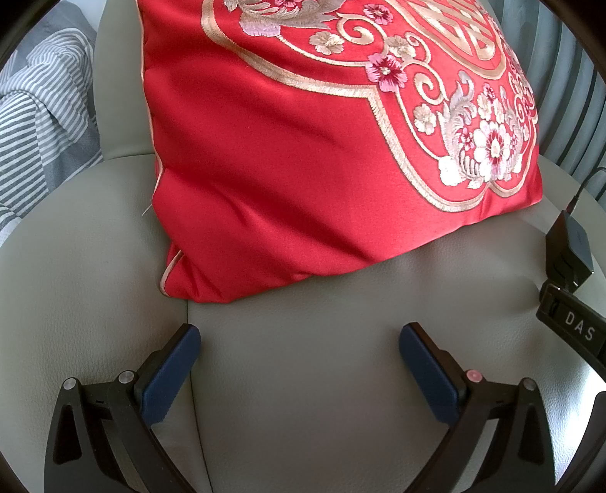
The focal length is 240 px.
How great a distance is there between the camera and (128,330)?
0.293 feet

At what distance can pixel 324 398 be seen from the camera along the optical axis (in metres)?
0.087

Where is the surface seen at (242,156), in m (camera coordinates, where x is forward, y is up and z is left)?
(0.081, 0.033, 0.022)

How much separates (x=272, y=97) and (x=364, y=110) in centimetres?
3.4

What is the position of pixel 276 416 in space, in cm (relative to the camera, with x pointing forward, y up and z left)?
(8.4, -7.4, 1.2)

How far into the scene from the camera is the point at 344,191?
0.294 ft

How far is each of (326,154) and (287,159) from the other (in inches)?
0.57

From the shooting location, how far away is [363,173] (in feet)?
0.288

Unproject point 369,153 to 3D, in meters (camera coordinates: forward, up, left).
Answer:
(0.085, 0.036, -0.026)

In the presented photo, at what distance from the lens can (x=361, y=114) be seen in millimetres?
78

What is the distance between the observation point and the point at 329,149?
0.272ft

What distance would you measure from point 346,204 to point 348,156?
0.019m

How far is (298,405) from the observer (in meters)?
0.087

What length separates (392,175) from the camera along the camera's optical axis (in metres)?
0.091

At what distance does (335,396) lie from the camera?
8.7 centimetres
